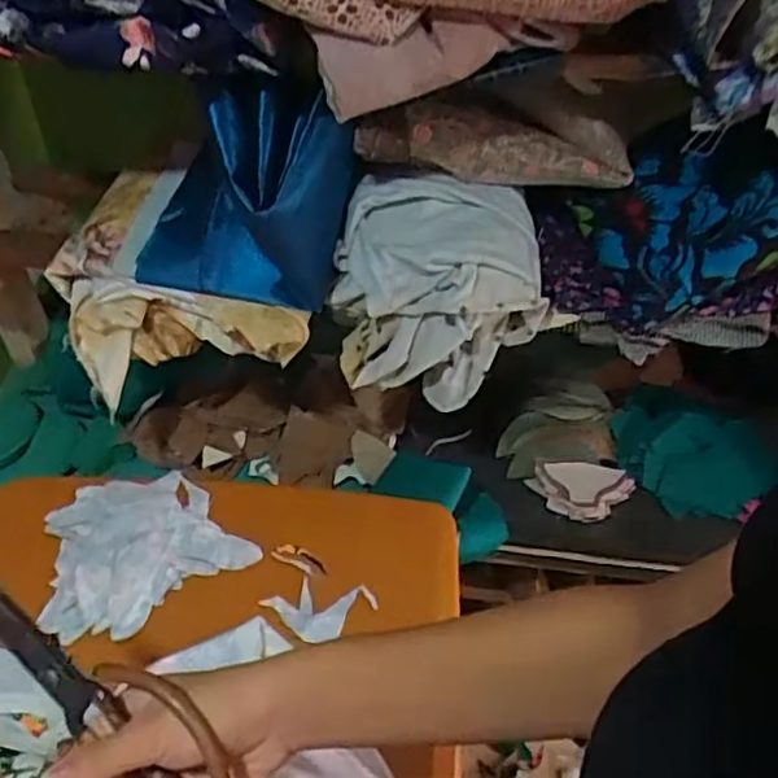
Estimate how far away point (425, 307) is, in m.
0.68
